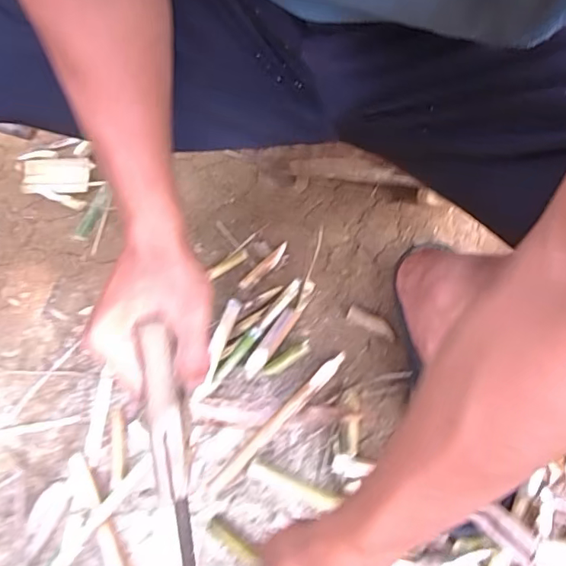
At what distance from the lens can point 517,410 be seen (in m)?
0.21

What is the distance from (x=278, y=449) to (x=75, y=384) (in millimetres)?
225

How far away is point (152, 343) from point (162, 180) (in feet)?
0.36

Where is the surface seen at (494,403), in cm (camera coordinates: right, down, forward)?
(9.5, 5.3, 21.8)

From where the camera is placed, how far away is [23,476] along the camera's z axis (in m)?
0.53

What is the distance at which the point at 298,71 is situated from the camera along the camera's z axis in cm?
35.9

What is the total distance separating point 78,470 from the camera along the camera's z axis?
525mm

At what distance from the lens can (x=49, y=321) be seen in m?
0.60

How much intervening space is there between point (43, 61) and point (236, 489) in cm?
40.3

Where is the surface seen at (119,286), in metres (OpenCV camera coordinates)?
(-0.103, 0.001, 0.341)

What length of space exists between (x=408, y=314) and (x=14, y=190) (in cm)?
52.1

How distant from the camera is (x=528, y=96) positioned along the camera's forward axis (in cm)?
26.2

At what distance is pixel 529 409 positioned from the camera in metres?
0.21

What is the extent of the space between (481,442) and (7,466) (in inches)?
19.08

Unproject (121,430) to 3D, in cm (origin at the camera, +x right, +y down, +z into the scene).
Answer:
(-15.5, 14.3, 53.2)

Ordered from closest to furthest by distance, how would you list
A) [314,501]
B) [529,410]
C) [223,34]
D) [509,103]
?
[529,410]
[509,103]
[223,34]
[314,501]

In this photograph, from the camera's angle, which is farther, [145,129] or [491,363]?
[145,129]

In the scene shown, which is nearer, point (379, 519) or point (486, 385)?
point (486, 385)

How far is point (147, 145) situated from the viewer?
13.45 inches

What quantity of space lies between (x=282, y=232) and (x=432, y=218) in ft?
0.60

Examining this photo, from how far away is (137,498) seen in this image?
514 millimetres

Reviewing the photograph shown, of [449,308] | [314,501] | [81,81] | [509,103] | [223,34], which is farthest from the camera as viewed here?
[314,501]

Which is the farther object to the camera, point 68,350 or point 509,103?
point 68,350
